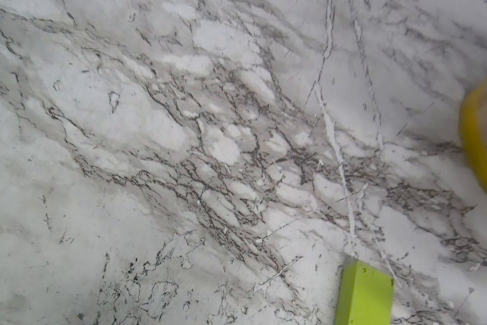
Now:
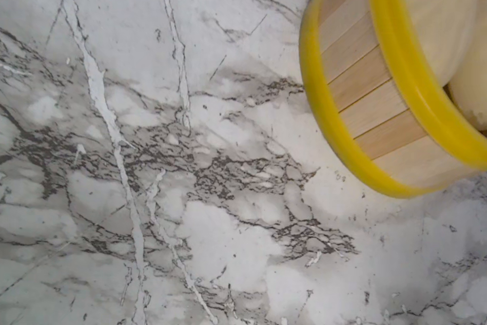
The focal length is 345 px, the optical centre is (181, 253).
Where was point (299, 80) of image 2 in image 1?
[459, 144]
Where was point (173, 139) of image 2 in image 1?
[373, 166]
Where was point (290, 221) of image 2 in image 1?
[454, 235]
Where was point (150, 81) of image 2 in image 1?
[360, 131]
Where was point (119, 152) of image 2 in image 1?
[341, 168]
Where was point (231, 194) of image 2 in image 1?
[411, 208]
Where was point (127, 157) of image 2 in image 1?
[346, 172]
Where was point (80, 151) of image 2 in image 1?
[320, 163]
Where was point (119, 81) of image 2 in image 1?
[342, 129]
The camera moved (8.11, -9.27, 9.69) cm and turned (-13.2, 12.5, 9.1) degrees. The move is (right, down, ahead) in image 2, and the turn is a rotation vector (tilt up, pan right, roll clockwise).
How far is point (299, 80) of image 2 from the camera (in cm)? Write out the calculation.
Match in image 1: (459, 144)
Lens distortion: small, but non-square pixels can throw off triangulation
Estimated depth: about 22.8 cm
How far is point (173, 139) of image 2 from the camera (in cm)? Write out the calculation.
Match in image 1: (373, 166)
Lens distortion: small, but non-square pixels can throw off triangulation
Estimated depth: about 18.4 cm
